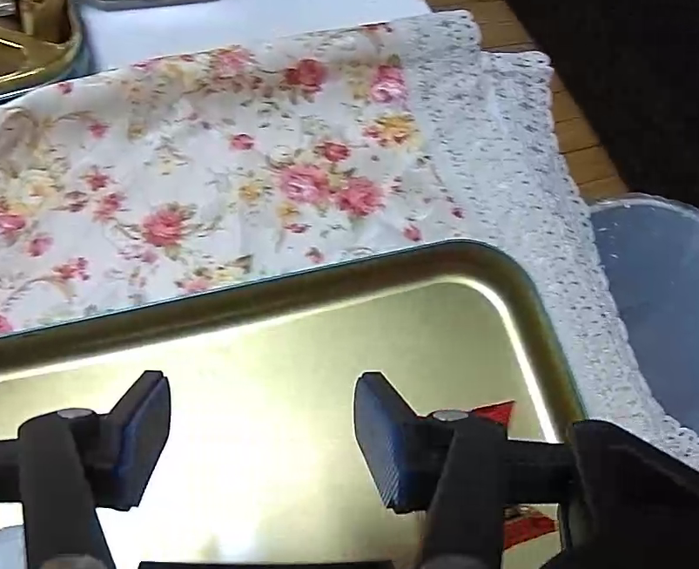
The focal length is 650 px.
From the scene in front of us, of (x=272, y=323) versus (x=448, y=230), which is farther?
(x=448, y=230)

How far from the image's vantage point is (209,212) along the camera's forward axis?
0.340 meters

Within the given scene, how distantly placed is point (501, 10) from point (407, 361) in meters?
0.729

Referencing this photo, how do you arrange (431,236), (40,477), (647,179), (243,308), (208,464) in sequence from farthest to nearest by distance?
1. (647,179)
2. (431,236)
3. (243,308)
4. (208,464)
5. (40,477)

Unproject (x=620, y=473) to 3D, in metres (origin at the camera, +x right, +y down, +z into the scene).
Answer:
(0.038, 0.026, 0.082)

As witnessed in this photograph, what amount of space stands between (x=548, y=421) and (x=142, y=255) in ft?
0.732

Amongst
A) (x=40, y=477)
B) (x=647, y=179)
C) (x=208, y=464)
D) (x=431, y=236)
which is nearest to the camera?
(x=40, y=477)

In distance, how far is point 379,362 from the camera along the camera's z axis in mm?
314

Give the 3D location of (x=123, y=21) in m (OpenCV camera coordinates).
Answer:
(-0.152, -0.179, 0.398)

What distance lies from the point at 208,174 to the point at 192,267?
0.189 feet

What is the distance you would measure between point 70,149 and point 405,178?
0.629 feet

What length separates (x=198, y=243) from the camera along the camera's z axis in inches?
13.06

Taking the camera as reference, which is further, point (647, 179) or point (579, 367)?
point (647, 179)

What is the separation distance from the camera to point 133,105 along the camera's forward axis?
34.1cm

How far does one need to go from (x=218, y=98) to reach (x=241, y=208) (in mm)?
69

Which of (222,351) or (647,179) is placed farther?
(647,179)

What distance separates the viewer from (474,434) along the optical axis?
92 millimetres

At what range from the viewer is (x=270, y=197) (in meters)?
0.349

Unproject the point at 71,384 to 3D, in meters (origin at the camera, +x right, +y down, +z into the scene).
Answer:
(-0.131, 0.050, 0.288)

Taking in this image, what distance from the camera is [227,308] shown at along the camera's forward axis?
12.09 inches

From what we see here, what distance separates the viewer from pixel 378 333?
0.320 meters

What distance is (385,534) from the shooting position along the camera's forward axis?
0.921 ft

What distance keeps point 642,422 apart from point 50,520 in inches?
12.51
